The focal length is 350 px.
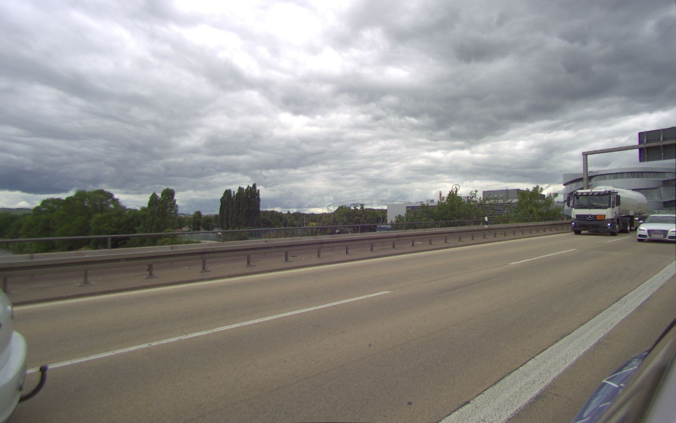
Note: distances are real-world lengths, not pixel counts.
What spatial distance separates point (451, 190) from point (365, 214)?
19465mm

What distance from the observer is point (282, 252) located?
12.3m

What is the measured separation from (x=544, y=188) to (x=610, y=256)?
23.7 metres

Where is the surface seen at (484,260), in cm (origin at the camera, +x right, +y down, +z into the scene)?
(486, 163, 1122)

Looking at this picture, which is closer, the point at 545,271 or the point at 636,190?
the point at 545,271

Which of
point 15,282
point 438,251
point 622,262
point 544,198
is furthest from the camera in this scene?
point 544,198

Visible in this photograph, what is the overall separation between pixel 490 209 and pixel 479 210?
7.27 ft

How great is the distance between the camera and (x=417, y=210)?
38.6 m

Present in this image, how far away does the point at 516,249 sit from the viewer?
14369 millimetres

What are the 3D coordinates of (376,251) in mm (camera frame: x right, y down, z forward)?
(1647, 1624, 13404)

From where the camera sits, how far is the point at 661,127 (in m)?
32.4

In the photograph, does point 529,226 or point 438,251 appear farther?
point 529,226

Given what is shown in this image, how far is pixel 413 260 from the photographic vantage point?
11360 mm

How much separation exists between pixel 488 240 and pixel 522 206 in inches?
704

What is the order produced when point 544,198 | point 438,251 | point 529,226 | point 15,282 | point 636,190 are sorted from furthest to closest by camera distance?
point 544,198
point 636,190
point 529,226
point 438,251
point 15,282

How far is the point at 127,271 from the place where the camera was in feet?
30.3

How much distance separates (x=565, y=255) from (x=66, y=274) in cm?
1501

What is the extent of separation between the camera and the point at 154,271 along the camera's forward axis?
30.3 feet

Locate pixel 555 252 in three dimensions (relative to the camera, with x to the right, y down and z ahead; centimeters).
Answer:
(827, 161, 1302)

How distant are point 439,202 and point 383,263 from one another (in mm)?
29601

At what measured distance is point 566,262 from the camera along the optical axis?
34.5 feet

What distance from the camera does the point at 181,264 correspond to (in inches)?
399

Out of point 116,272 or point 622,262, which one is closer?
point 116,272
